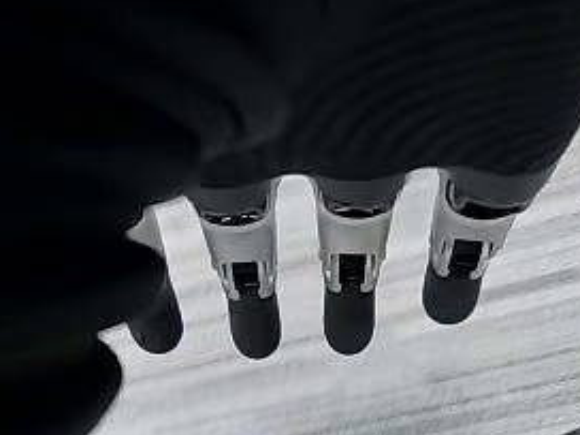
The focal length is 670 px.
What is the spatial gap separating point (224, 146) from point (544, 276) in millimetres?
645

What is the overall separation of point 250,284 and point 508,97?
10.2 cm

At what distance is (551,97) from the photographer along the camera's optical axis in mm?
90

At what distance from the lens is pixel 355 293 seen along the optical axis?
171 mm

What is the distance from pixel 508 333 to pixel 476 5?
0.618 meters

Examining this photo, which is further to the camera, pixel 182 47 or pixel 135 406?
pixel 135 406

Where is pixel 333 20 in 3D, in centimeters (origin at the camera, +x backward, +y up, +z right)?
(-7.1, 1.8, 0.4)

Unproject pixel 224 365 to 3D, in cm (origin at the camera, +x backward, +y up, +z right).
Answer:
(-75.0, -16.7, -7.5)

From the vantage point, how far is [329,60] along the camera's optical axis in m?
0.076

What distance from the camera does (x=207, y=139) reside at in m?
0.072

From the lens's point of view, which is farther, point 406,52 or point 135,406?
point 135,406

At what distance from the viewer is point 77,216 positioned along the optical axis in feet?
0.198

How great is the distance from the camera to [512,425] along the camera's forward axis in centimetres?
60.0

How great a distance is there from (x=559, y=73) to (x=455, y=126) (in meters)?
0.014

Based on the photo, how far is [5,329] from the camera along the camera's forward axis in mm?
56

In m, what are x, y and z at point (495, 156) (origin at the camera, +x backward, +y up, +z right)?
(-0.103, 0.009, 0.030)

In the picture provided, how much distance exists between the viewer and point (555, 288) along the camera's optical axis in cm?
65.5

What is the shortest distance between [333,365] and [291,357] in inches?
2.05

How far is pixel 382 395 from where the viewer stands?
25.74 inches

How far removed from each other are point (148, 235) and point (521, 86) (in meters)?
0.087
